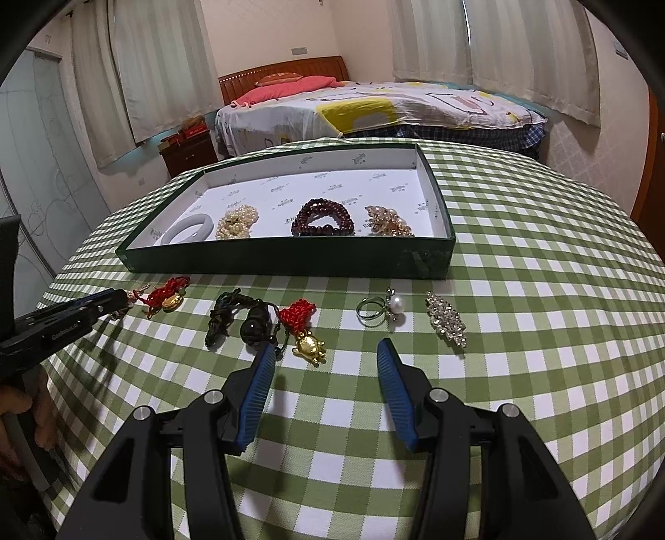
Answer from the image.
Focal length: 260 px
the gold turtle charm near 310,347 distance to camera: 5 inches
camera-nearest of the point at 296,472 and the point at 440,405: The point at 440,405
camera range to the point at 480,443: 2 inches
